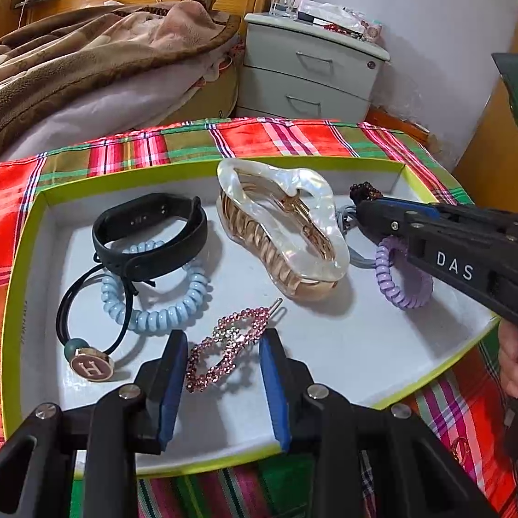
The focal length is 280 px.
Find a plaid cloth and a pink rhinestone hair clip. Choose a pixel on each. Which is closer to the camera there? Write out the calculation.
Plaid cloth: at (237, 501), depth ~ 9.0 cm
Pink rhinestone hair clip: at (227, 333), depth ~ 12.9 cm
Comparison: 9.0 < 12.9
Closer: plaid cloth
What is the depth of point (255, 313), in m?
0.135
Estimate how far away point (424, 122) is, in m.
0.883
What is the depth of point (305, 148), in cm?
23.9
